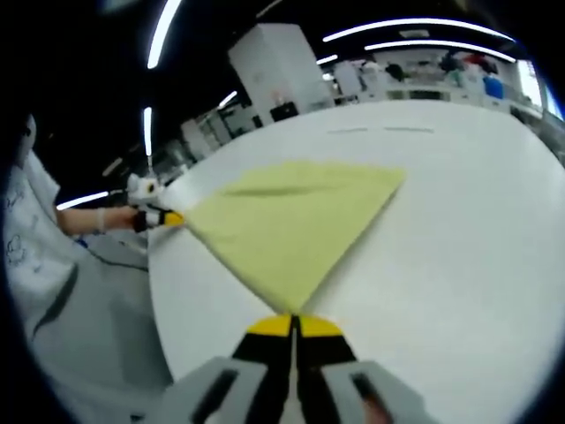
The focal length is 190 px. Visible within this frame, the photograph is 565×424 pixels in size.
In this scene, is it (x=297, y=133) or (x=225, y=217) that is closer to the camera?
(x=225, y=217)

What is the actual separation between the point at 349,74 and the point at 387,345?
2.632m

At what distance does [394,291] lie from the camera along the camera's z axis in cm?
10.9

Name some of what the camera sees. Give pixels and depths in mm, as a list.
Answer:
- garment (291, 221): 203 mm

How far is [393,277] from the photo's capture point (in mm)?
117

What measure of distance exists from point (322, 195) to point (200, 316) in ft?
0.633

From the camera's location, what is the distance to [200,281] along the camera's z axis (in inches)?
7.90

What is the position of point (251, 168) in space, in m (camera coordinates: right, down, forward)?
(-0.109, -0.165, 0.479)

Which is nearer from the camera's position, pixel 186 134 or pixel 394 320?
pixel 394 320

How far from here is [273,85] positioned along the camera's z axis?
223.1cm

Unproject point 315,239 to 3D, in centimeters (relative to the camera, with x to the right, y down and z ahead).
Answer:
(2.2, 1.0, 16.5)

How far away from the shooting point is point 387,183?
18.8cm

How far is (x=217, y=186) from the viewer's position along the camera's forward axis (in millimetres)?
496

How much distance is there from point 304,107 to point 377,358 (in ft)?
9.802

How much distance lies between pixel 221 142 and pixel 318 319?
20.999 feet

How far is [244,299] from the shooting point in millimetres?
157

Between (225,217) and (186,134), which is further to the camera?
(186,134)

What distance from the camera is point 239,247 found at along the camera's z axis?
0.210 metres
